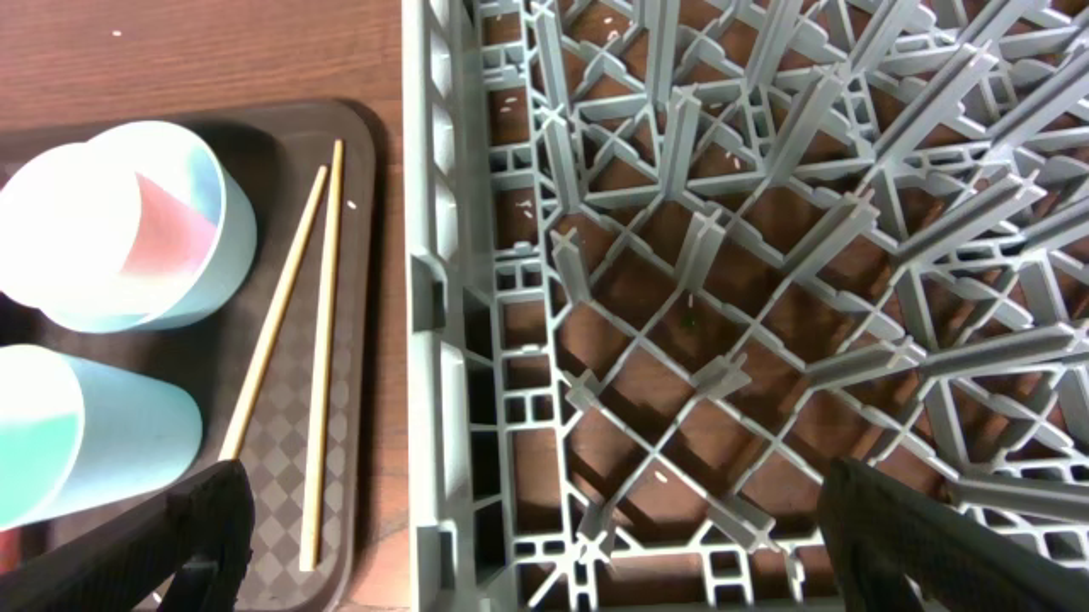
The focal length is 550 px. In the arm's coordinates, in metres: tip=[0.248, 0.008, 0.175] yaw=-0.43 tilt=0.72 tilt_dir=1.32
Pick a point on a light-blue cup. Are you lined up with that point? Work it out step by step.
Light-blue cup: pixel (99, 424)
Spot straight below the gripper: (597, 475)
Offset right in the picture: about -0.209 m
Offset up in the picture: about 0.020 m
Picture right, in the arm's axes = (cos(yaw), sin(yaw)) = (cos(-0.43), sin(-0.43)) = (0.909, -0.417)
Picture up, in the arm's axes = (-sin(yaw), cos(yaw)) = (0.417, 0.909)
Move = offset right * picture right + offset up * picture up = -0.209 * (0.909, -0.417) + 0.020 * (0.417, 0.909) = (-0.182, 0.105) m
Target = tip + move = (0.248, 0.008) + (-0.182, 0.105) = (0.066, 0.113) m
Length of the move = sqrt((-0.182)^2 + 0.105^2) = 0.210 m
Lined up (within 0.02 m)? 0.210 >= 0.02, so no
